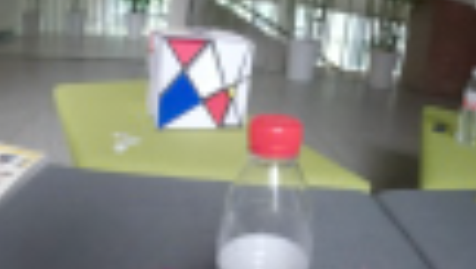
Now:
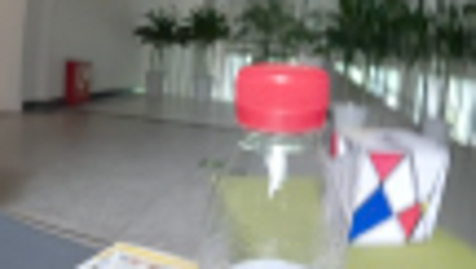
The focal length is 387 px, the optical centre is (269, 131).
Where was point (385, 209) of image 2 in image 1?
[192, 95]
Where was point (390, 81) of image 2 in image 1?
[257, 6]
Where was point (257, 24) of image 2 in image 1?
out of view
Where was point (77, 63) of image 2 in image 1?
out of view
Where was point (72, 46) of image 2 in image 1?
out of view
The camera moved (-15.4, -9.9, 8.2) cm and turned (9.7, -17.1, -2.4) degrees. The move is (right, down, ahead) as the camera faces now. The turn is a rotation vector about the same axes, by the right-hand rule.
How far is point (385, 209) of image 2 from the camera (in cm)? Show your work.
Same point in image 1: (192, 95)
Lens distortion: too large to triangulate
Depth ≈ 75.9 cm
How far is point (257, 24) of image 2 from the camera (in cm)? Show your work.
Same point in image 1: out of view, so can't triangulate
Depth ≈ 588.9 cm
